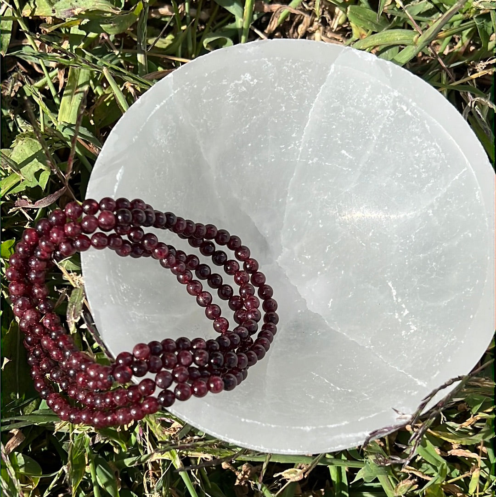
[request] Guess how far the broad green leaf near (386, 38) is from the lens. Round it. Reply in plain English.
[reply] About 28 centimetres from the camera.
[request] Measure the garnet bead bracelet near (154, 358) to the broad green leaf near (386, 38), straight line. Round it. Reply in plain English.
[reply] ~12 centimetres
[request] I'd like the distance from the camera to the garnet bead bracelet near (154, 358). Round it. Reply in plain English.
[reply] 24 centimetres, roughly.
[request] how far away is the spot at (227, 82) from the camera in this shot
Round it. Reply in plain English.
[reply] 26 centimetres or so.
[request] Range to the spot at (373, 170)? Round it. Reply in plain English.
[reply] The spot at (373, 170) sits about 28 centimetres away.
